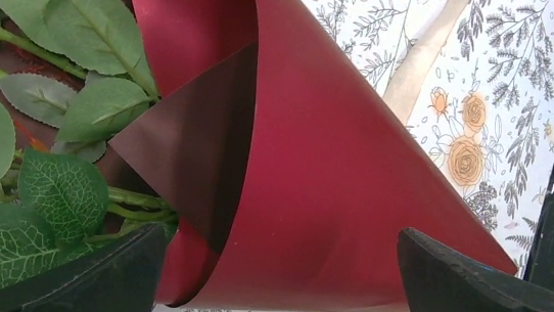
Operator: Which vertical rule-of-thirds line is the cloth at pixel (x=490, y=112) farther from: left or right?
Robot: left
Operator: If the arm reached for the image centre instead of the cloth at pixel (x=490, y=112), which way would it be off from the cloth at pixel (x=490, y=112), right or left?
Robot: left
